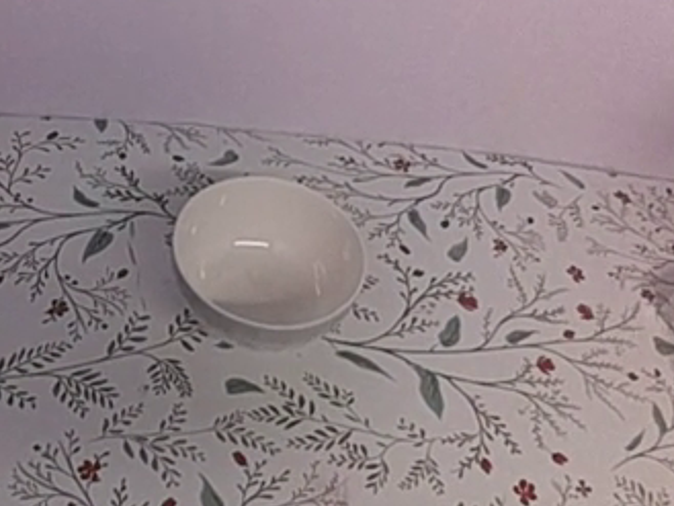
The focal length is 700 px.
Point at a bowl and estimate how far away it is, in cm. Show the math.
Position in the image: (267, 253)
Endpoints: (175, 262), (363, 262)
Size in the image = 363 − 175 = 188 px
Actual size ≈ 11.4 cm
Depth = focal length × actual size ÷ size in the image = 700 × 11.4 ÷ 188 = 42.4 cm
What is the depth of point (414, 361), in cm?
45.0
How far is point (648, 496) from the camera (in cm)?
39.9
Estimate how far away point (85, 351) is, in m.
0.418
